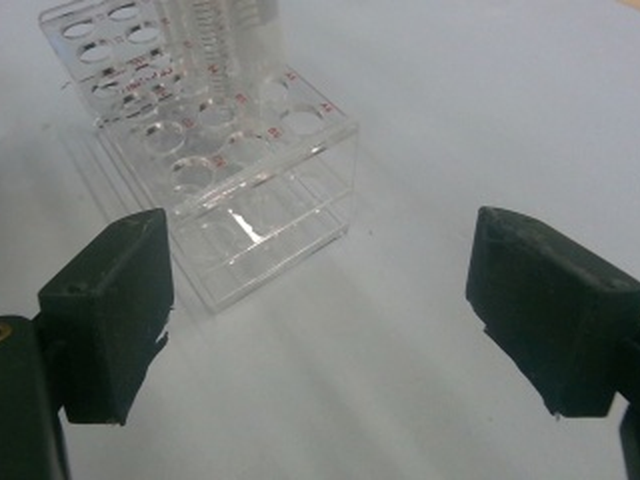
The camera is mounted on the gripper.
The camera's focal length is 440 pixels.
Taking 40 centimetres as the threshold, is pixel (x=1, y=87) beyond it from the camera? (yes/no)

No.

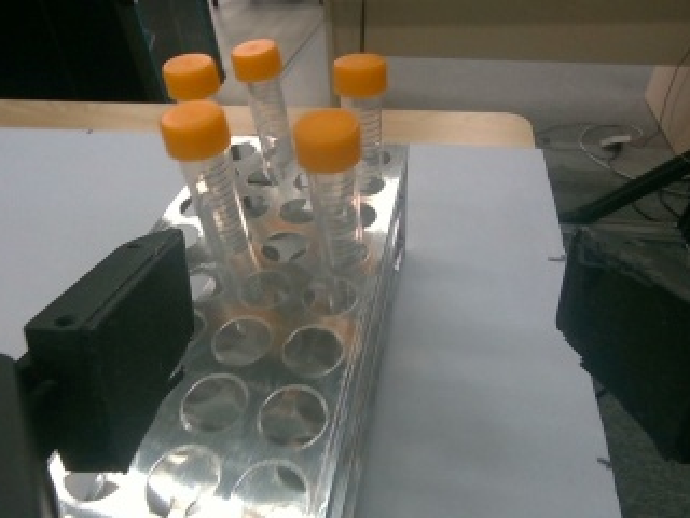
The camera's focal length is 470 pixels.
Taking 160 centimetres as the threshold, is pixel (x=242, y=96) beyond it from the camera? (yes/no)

Yes.

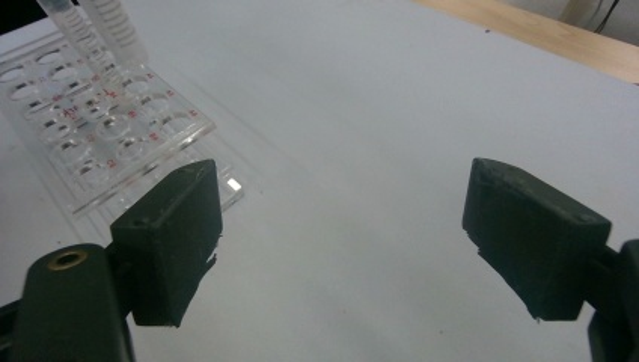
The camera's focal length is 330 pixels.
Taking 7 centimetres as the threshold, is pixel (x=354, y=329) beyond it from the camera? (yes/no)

Yes.

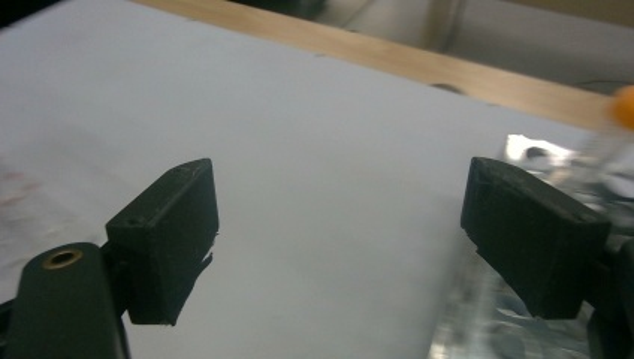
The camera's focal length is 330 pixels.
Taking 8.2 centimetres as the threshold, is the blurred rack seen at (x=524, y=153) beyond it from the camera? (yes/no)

Yes.

